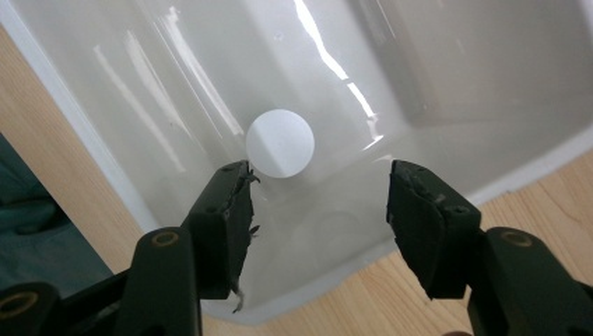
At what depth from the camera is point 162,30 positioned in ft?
0.71

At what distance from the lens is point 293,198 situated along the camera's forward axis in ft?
0.77

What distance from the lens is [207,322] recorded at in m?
0.26

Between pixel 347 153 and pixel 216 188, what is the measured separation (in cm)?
16.1

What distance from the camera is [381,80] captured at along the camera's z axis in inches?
8.88

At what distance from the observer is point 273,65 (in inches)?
8.72

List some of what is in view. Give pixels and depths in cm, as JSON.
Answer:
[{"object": "white ball", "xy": [280, 143], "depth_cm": 17.8}]

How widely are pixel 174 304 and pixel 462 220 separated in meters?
0.06

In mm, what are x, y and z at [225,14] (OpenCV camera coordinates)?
(-50, -108, 215)

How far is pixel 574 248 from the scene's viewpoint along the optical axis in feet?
0.83

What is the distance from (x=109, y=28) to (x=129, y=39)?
0.50 inches

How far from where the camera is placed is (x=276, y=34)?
0.715 feet

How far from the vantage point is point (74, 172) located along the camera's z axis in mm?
235

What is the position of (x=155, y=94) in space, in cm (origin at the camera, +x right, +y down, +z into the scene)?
(-10.2, -5.3, 22.1)

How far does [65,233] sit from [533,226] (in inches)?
20.44
